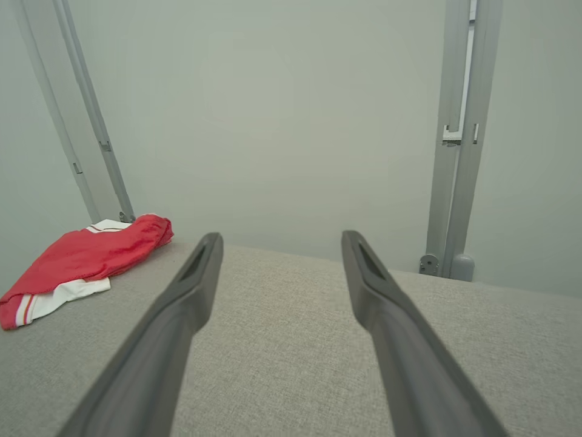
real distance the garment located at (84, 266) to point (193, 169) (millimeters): 416
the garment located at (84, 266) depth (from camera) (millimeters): 404
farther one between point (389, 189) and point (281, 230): point (281, 230)
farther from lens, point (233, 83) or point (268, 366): point (233, 83)
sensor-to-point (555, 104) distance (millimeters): 438
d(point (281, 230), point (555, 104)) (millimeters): 528
